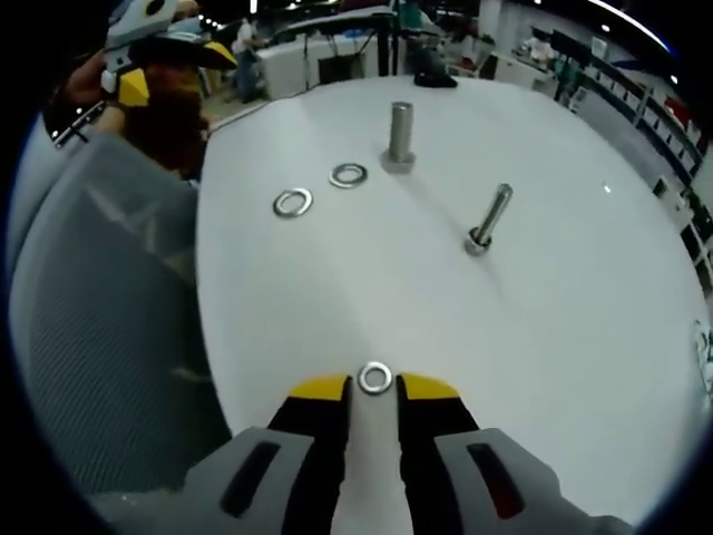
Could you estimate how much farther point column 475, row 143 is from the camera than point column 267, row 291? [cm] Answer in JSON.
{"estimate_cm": 9.3}
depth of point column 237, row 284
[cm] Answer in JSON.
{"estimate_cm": 15.6}
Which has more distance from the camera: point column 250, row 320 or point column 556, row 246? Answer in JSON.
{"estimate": "point column 556, row 246"}
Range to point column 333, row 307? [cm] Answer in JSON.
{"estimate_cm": 14.6}
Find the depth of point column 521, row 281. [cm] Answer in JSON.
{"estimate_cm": 15.0}
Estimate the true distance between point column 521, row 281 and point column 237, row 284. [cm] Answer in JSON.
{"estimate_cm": 21.2}
